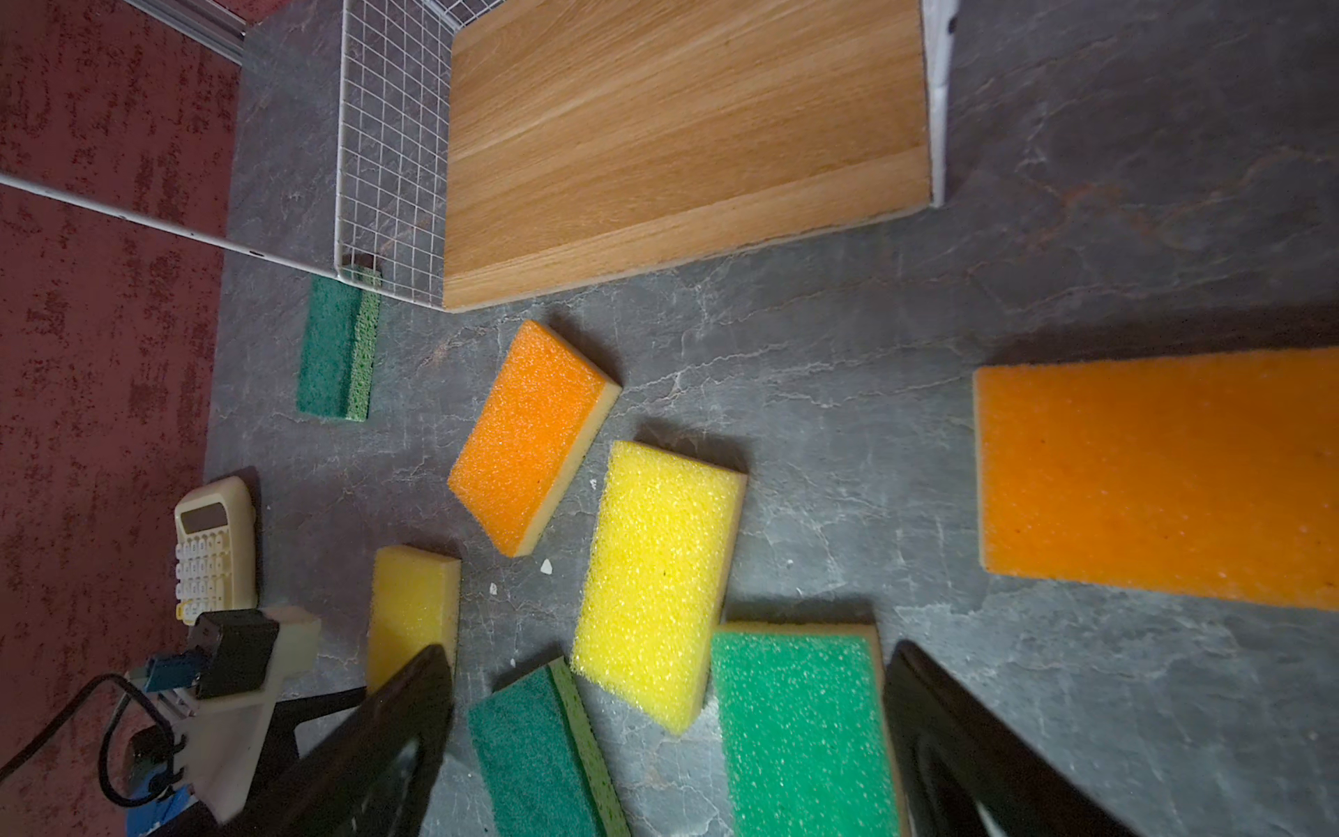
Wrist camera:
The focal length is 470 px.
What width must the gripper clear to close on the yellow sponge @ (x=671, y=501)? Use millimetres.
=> ~70 mm
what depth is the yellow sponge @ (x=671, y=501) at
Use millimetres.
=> ~223 mm
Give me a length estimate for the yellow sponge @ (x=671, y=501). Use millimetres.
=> ~114 mm
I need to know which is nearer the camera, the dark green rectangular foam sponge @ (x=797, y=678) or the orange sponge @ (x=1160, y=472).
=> The orange sponge
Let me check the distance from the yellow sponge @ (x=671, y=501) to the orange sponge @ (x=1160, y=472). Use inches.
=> ~6.7 in
